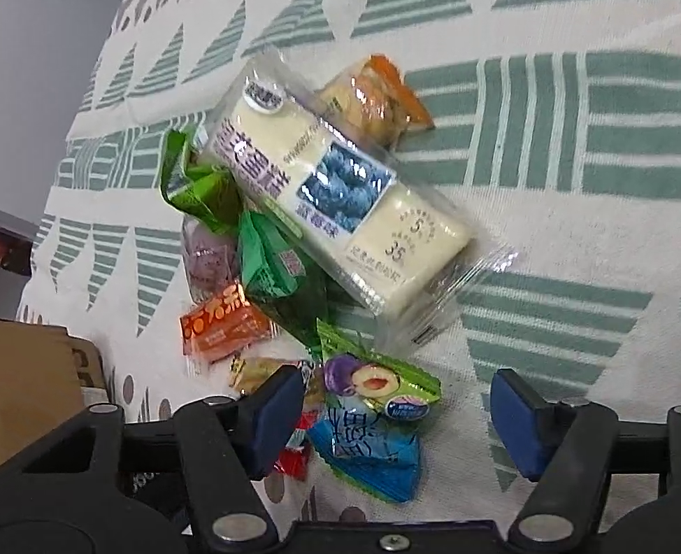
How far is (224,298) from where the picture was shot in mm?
239

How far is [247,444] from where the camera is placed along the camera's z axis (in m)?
0.10

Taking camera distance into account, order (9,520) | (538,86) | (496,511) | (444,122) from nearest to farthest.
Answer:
(9,520)
(496,511)
(538,86)
(444,122)

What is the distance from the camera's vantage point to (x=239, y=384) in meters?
0.22

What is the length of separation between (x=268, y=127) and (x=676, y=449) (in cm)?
17.5

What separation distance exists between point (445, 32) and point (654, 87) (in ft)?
0.32

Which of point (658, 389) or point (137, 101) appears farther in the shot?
point (137, 101)

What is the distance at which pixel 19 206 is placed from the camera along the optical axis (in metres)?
1.23

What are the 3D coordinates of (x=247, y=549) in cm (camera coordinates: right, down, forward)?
(-1.2, 3.2, 5.5)

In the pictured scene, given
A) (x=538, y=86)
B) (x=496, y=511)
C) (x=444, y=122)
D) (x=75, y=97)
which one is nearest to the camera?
(x=496, y=511)

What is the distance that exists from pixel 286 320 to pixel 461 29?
142 mm

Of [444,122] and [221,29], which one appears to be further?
[221,29]

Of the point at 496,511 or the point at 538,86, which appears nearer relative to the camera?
the point at 496,511

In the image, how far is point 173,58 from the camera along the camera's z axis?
0.38 metres

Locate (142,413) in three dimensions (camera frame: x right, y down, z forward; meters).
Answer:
(-0.118, 0.081, 0.286)

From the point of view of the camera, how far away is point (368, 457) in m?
0.17

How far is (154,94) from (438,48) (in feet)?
0.86

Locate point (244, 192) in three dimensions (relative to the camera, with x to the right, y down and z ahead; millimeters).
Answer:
(-38, -33, 204)

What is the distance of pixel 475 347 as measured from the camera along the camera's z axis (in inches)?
6.61

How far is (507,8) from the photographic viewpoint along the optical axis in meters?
0.19

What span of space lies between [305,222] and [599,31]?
131 millimetres

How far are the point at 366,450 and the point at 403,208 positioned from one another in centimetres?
8.1

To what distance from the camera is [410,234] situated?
0.17m
